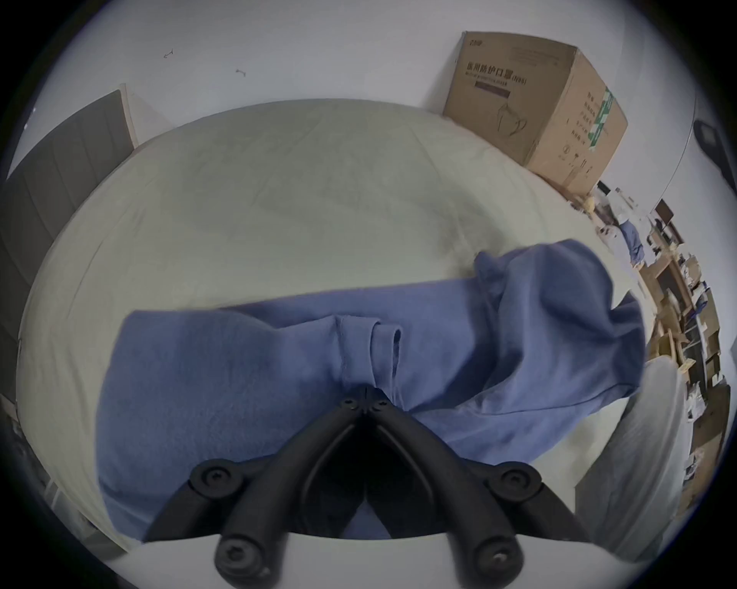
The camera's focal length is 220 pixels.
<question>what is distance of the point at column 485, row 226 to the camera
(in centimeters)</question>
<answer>Close to 22.6 centimeters.</answer>
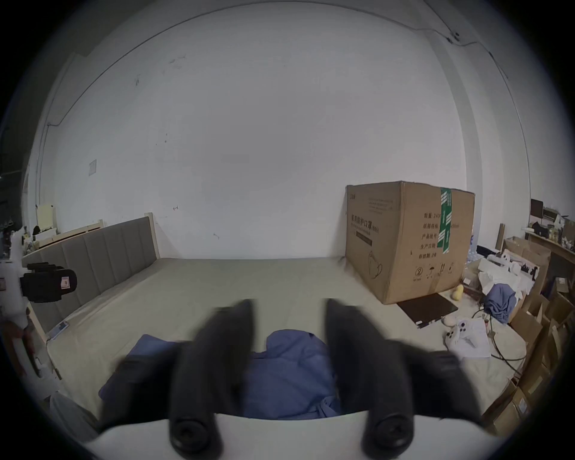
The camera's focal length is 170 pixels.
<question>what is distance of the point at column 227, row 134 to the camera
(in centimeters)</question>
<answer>Close to 101.1 centimeters.</answer>
